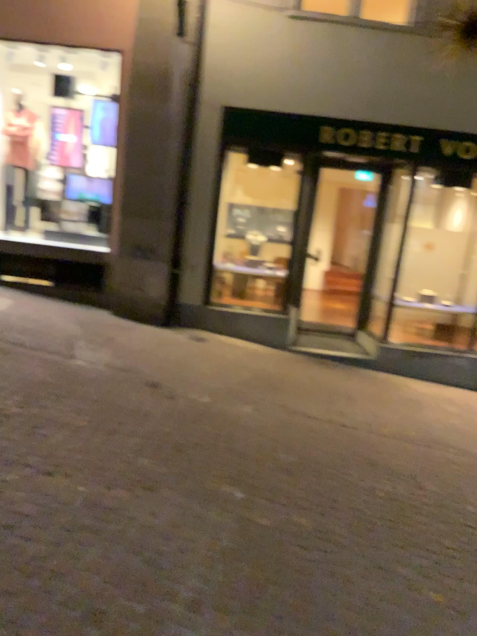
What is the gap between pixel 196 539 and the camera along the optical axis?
7.86ft

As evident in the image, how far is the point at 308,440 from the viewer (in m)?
4.07

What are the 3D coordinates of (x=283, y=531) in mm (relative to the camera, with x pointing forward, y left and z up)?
(2658, -227, -1097)

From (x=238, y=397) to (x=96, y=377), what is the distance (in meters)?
1.25

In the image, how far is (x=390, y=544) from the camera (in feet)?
9.22

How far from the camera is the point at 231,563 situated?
2.28 metres

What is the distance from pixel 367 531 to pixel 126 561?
4.54 feet

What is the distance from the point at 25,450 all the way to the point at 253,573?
1397 millimetres

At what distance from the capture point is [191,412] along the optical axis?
162 inches

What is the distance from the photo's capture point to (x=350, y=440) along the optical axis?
4281 mm

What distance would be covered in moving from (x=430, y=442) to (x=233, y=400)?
5.72 feet

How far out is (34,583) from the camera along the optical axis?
187 centimetres

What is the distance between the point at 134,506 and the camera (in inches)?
99.9

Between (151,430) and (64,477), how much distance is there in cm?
95

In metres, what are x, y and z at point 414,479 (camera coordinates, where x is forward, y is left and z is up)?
(3.78, -1.25, -1.19)

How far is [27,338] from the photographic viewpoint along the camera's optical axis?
16.1ft

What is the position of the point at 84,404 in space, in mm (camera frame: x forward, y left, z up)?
(3723, 1067, -654)
